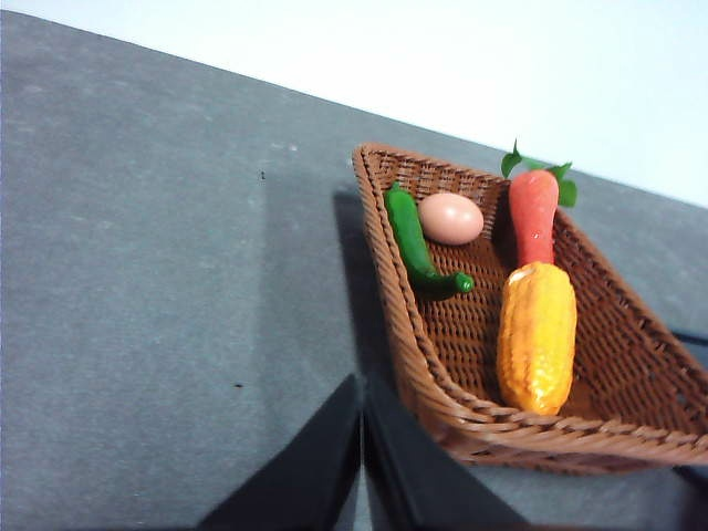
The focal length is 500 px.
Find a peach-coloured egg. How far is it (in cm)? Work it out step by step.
Pixel: (450, 220)
Edge pixels: (450, 193), (450, 245)
Size in the image = 245 − 193 = 52 px
Physical size ≈ 4.5 cm
Depth = focal length × physical size / size in the image = 500 × 4.5 / 52 = 43.3 cm
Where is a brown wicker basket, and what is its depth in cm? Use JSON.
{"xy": [635, 412], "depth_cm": 30.9}
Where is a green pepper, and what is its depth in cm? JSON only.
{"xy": [436, 287], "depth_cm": 31.8}
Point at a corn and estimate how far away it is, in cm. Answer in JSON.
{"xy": [539, 315], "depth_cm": 30.2}
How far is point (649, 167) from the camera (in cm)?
87.1
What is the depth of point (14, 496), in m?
0.189
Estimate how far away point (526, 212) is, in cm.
42.7
